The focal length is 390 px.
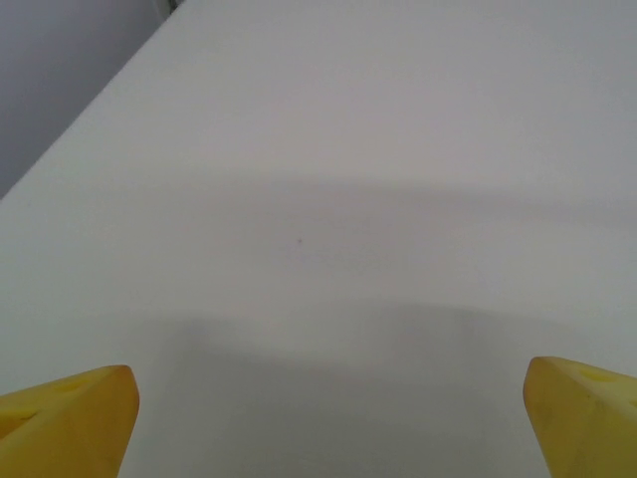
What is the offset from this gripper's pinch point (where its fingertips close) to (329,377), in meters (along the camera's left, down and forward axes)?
(-0.003, 0.016, 0.049)

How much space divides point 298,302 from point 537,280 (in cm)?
10.0

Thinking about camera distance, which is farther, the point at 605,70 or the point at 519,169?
the point at 605,70

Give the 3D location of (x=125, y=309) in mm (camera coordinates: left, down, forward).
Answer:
(81, 30, 166)

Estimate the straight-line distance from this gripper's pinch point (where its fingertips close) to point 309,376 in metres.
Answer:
0.053

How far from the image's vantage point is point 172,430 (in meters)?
0.134

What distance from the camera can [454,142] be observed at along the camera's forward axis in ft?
0.718

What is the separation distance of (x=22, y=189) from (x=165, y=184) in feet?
0.277

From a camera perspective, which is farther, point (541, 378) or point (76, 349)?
point (76, 349)

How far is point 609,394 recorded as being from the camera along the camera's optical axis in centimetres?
7.0

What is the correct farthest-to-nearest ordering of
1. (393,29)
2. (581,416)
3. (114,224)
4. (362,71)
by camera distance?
(393,29), (362,71), (114,224), (581,416)

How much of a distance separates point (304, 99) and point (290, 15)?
0.132 metres

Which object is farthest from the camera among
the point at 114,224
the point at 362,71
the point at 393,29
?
the point at 393,29

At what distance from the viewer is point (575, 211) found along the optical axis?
18.2 centimetres

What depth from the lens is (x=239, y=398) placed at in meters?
0.140

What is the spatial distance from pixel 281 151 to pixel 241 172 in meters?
0.026

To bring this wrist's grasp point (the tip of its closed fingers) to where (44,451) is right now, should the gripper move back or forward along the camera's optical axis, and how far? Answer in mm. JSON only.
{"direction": "back", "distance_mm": 27}

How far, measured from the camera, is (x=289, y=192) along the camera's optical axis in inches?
7.97

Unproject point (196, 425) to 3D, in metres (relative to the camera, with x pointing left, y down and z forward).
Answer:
(0.042, 0.065, 0.135)

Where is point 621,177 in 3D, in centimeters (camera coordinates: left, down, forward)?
(-15.4, -3.1, 19.4)

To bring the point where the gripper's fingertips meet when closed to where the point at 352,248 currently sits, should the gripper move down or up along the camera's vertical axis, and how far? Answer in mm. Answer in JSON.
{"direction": "up", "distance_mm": 30}

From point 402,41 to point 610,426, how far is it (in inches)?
11.55

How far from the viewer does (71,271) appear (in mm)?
180

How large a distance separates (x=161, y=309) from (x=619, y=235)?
0.668ft

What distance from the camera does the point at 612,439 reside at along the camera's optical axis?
66 millimetres

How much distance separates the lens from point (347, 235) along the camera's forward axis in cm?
18.3

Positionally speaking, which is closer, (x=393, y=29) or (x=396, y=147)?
(x=396, y=147)
